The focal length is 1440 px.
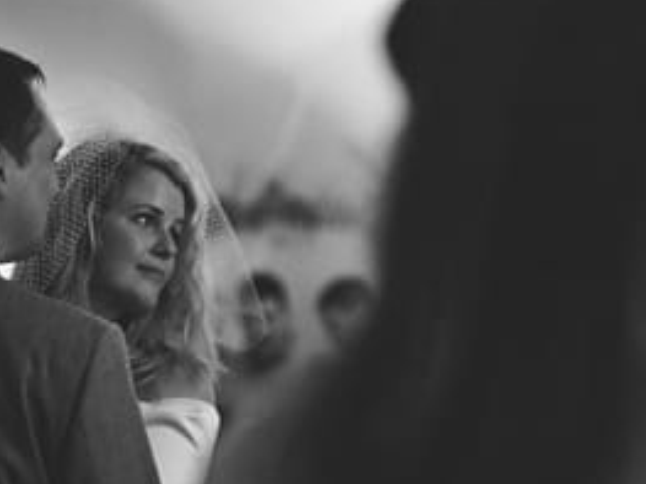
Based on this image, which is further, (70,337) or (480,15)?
(70,337)

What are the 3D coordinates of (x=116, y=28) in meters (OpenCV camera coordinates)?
(-0.61, -0.63, 4.35)

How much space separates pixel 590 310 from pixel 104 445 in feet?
3.04

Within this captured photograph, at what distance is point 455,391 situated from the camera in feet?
1.88

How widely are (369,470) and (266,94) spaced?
160 inches

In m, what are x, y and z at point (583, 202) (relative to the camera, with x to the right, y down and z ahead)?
(0.10, -0.02, 0.57)

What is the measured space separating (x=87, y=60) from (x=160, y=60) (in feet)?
0.73

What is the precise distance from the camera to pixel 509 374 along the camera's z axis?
567mm

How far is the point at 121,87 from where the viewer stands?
14.5 feet

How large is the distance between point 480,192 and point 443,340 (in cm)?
6

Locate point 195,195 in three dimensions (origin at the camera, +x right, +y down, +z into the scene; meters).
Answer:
(-0.18, -0.07, 2.09)

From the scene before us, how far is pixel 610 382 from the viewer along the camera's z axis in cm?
55

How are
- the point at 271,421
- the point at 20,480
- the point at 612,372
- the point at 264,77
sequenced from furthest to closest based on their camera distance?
the point at 264,77, the point at 20,480, the point at 271,421, the point at 612,372

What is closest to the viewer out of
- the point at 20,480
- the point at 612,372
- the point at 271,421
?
the point at 612,372

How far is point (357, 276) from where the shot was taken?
4759 mm

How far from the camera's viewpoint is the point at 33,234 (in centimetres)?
163

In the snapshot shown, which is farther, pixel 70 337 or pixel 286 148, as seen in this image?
pixel 286 148

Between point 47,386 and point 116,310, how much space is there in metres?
0.62

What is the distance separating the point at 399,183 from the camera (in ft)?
2.06

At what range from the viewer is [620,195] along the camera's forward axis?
1.86 feet

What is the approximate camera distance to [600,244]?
566 mm

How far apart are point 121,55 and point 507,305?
3935 millimetres
